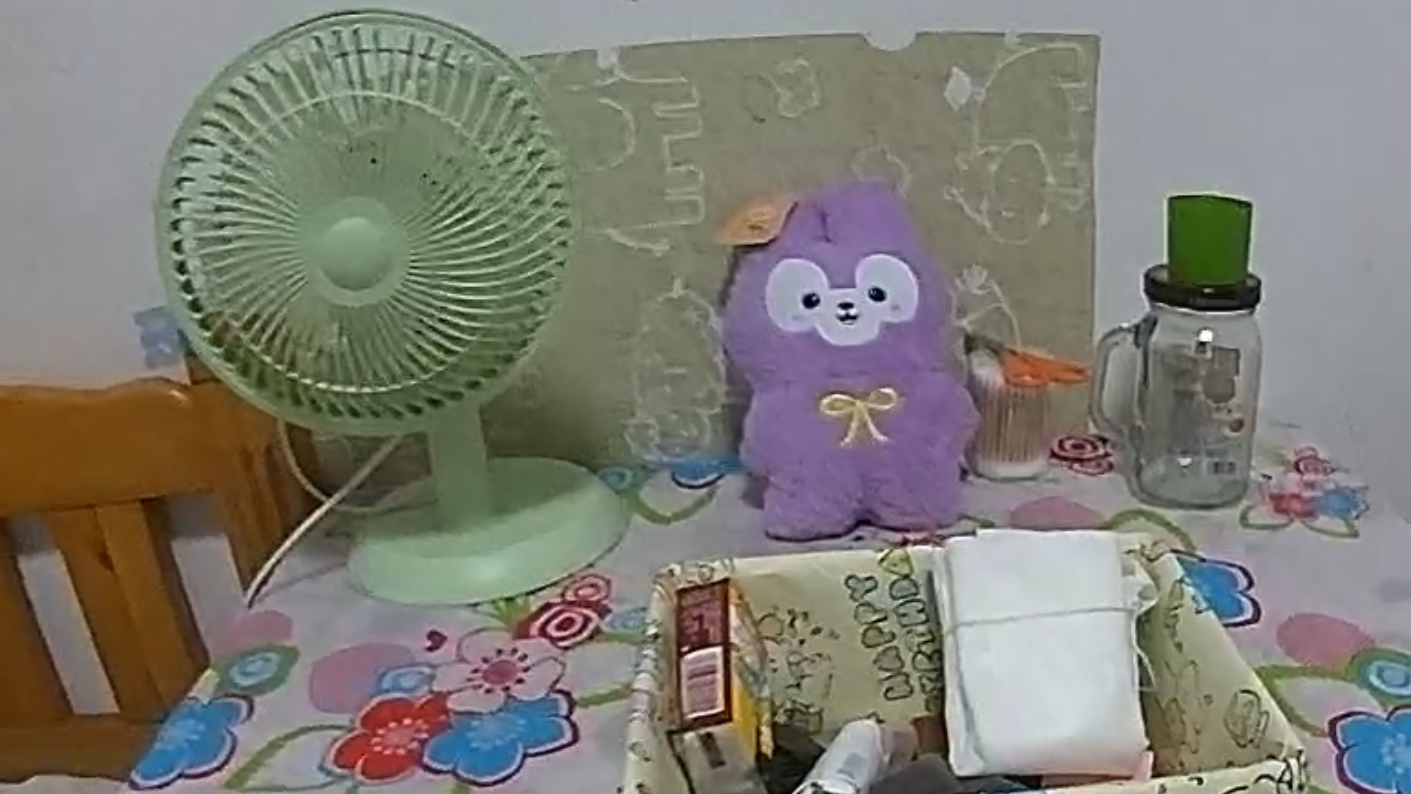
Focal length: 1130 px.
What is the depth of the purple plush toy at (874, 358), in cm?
68.0
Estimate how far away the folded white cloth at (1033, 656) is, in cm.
40.4
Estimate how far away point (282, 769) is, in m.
0.464
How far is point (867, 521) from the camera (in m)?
0.666
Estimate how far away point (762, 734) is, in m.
0.371
